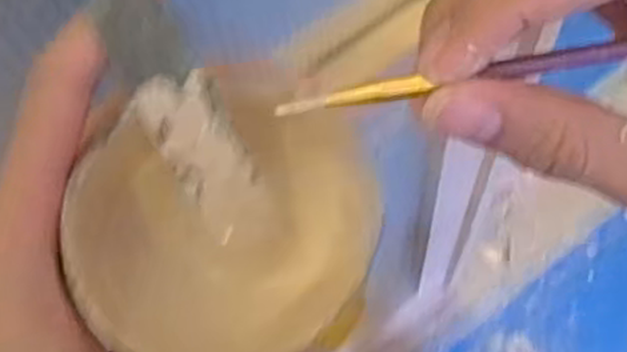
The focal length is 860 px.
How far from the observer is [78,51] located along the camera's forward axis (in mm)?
227

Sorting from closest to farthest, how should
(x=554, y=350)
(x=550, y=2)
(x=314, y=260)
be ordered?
(x=550, y=2) → (x=314, y=260) → (x=554, y=350)

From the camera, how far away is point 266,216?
254mm

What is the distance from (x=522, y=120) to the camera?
0.566 feet

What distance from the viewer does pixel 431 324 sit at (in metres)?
1.235

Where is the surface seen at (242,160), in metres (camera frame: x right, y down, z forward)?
(-0.020, -0.004, 0.247)

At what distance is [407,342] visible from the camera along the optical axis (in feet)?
4.032

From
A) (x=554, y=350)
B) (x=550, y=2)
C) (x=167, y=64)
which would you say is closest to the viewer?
(x=550, y=2)

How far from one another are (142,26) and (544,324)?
1097 millimetres

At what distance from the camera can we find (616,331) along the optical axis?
120.8cm

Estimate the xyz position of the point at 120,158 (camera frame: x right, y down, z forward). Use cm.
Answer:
(-6.0, -0.6, 27.3)

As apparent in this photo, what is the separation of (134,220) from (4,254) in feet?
0.154

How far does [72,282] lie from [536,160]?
0.126 metres

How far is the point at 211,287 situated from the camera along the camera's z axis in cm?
26.2

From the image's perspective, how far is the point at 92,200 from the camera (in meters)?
0.270

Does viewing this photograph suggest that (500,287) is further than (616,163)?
Yes

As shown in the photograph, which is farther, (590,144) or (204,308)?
(204,308)

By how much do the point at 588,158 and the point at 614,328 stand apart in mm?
1118

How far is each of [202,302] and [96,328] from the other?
0.119 feet

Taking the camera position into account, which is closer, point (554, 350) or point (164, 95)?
point (164, 95)

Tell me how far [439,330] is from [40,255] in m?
1.059

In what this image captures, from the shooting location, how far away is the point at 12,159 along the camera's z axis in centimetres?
23.2

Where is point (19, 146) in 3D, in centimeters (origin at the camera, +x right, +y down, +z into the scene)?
(-7.7, -0.8, 23.2)
